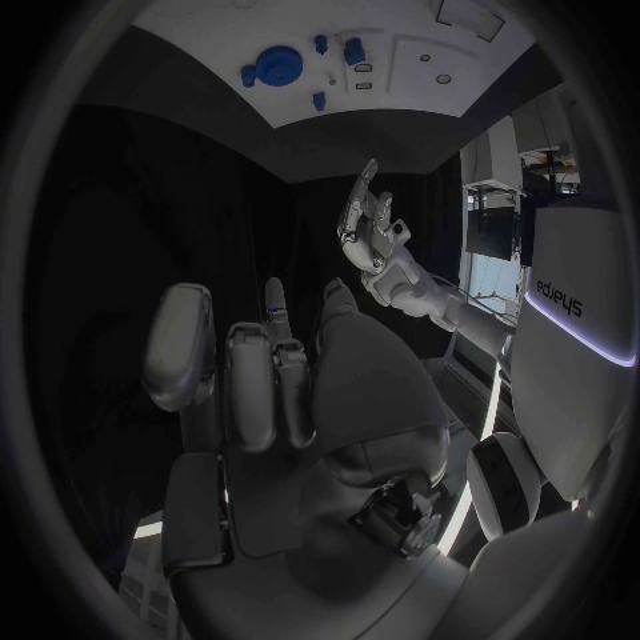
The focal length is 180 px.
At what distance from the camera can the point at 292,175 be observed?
0.611 m

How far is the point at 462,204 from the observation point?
38.01 inches

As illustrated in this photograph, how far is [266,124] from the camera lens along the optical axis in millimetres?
278

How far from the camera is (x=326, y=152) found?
44.6 centimetres

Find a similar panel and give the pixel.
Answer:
[566,300]

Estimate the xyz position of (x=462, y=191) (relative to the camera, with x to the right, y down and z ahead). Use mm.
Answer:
(1073, -758, 935)

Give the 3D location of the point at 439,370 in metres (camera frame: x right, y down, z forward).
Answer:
(2.022, 0.677, 2.511)

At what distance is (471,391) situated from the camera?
213.0 cm

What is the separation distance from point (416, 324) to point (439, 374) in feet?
6.538

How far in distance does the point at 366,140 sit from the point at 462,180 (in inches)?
45.55

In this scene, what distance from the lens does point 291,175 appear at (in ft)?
2.000

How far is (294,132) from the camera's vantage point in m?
0.324

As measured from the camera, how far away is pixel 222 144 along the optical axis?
0.304m

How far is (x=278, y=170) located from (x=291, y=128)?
0.850 feet

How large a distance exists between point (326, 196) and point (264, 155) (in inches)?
16.77
